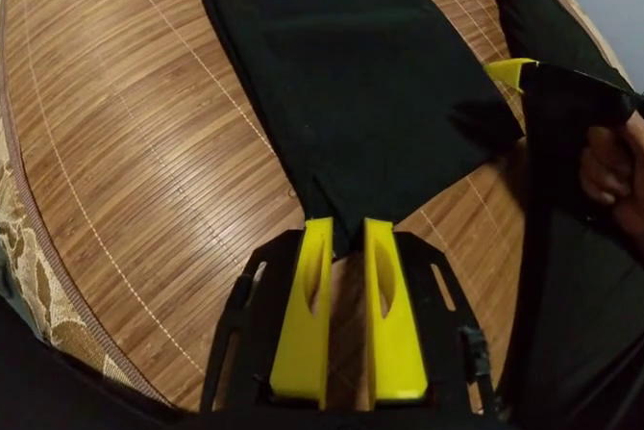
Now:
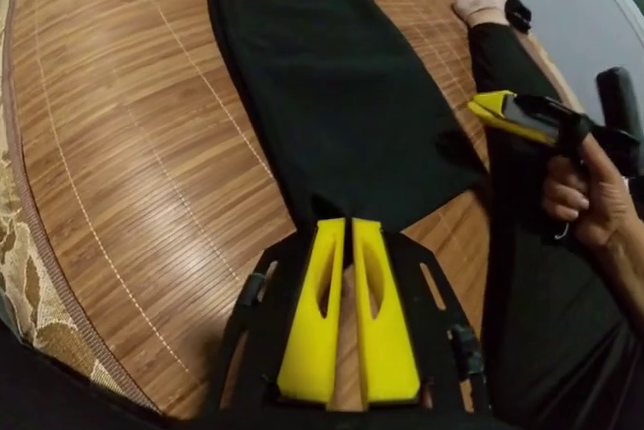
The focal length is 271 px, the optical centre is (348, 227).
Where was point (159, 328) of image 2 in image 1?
[162, 320]
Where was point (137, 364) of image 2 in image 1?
[144, 357]
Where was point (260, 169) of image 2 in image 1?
[260, 144]
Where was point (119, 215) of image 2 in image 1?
[118, 208]
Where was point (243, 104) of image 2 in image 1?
[238, 76]
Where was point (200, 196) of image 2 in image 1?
[198, 179]
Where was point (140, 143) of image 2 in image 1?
[133, 132]
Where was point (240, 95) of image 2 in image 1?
[234, 67]
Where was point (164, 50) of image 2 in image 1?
[153, 32]
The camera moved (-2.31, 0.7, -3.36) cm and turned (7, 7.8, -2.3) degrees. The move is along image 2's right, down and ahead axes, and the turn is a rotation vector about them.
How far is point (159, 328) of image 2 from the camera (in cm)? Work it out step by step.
Same point in image 1: (162, 320)
Lens distortion: too large to triangulate
Depth by eye ≈ 19.7 cm
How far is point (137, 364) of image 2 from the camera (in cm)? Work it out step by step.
Same point in image 1: (144, 357)
Lens distortion: too large to triangulate
Depth by eye ≈ 17.8 cm
